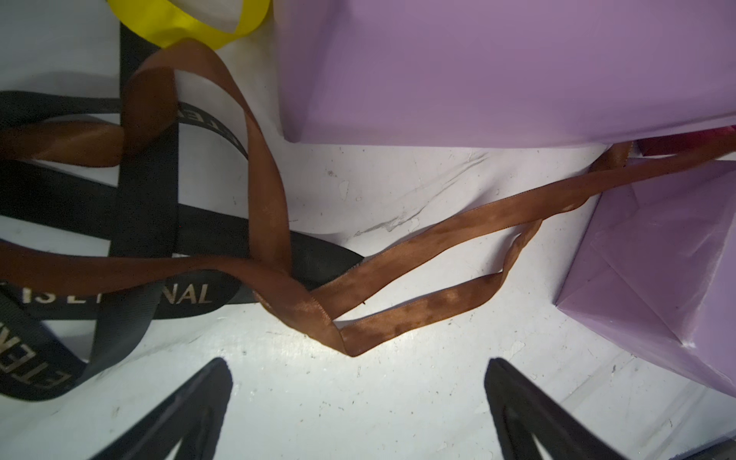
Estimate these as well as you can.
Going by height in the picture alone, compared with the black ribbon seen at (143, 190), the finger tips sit lower.
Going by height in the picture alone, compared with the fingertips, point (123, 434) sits lower.
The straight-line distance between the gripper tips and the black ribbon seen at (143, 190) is 13 cm.
